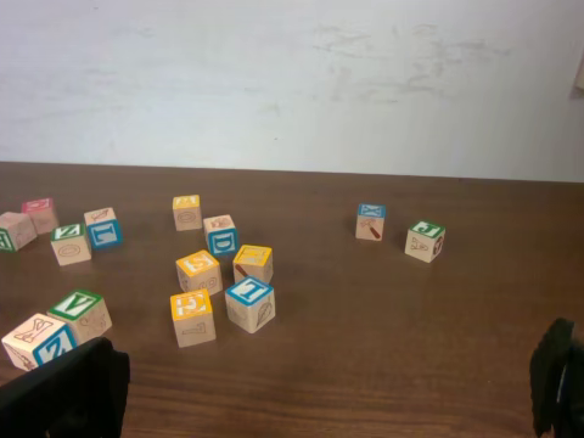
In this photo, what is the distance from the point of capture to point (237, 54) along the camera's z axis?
0.55 meters

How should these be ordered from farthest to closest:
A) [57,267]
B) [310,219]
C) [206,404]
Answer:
[310,219]
[57,267]
[206,404]

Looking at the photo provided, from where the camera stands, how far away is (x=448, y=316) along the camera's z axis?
0.34 m

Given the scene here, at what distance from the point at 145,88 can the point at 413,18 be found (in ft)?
1.28

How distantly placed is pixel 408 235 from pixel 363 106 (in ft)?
0.78

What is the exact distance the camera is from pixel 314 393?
28.0 centimetres

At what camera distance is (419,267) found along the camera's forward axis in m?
0.41

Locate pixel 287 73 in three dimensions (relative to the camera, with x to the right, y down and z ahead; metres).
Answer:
(-0.005, -0.206, 0.558)

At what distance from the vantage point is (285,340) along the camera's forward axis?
0.32 m

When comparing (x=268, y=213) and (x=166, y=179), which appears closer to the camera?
(x=268, y=213)

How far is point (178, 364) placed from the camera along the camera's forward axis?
1.003 ft

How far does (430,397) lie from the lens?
27.4cm

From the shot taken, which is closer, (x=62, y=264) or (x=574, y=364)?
(x=574, y=364)

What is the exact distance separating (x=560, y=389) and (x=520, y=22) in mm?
565

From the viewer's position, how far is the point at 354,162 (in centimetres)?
61.5

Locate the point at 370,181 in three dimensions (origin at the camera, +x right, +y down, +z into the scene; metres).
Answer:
(0.120, -0.056, 0.596)

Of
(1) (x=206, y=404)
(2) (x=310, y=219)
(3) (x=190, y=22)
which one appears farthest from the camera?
(3) (x=190, y=22)

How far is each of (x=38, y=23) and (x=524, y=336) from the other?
701 millimetres

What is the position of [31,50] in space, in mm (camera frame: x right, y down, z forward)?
(-373, -242, 578)

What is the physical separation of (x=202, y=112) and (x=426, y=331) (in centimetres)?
44.7

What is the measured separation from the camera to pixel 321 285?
1.262 ft

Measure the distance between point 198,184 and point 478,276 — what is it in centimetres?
39.7
